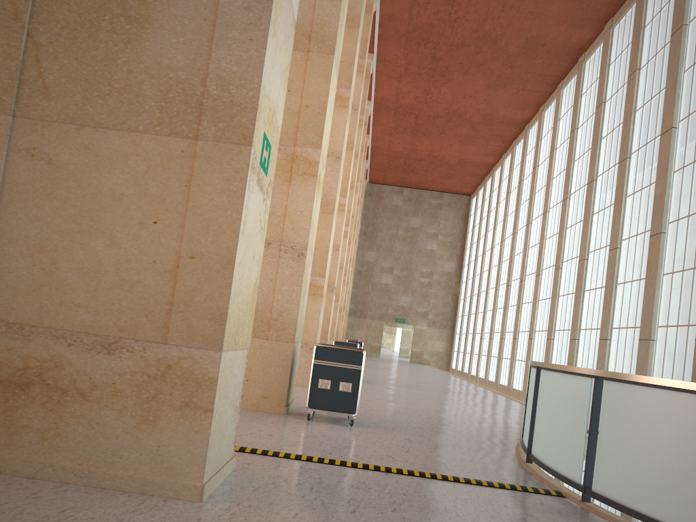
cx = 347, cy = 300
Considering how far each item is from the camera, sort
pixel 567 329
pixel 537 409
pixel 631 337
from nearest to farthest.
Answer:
pixel 537 409
pixel 631 337
pixel 567 329

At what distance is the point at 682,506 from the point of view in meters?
6.39

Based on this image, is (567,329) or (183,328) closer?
(183,328)

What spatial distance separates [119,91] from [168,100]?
51 cm

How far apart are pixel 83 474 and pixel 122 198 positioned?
2.72m

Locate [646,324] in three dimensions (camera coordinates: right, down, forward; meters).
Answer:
(9.77, 0.79, 19.71)

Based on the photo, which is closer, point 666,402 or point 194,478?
point 194,478

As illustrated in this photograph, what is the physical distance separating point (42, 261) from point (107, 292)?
0.73 m

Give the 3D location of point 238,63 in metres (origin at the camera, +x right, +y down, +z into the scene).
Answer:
(-1.10, -2.39, 6.07)

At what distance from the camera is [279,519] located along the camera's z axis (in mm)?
5580

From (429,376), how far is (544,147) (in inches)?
603

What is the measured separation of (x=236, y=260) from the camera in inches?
235

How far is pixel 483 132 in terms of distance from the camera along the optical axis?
42715 mm

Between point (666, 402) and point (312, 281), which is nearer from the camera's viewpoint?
point (666, 402)

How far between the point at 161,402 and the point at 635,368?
18.2m

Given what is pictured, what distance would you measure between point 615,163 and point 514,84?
12.3m

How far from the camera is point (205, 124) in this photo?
19.8 feet

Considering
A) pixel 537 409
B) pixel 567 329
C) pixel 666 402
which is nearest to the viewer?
pixel 666 402

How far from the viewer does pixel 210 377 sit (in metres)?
5.88

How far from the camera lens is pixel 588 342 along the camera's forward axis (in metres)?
24.8

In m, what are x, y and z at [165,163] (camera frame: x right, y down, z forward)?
(-1.84, -1.38, 6.05)

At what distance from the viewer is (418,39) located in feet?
101

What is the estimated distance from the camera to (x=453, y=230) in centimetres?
6019
